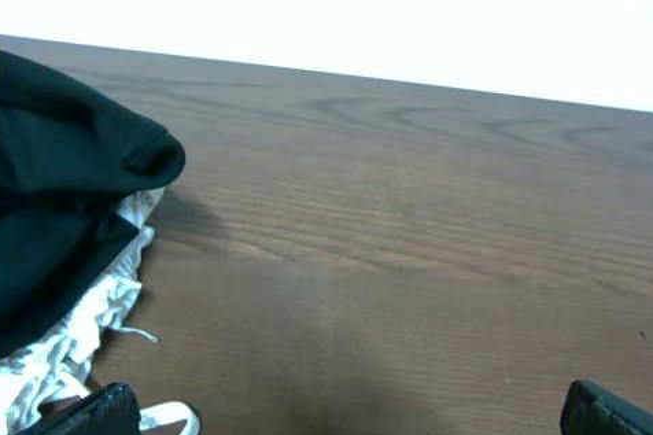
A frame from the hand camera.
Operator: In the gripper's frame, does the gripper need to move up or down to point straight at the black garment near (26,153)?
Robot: up
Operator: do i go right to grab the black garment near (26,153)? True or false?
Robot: false
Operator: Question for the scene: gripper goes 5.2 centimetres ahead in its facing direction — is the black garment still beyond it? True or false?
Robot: true
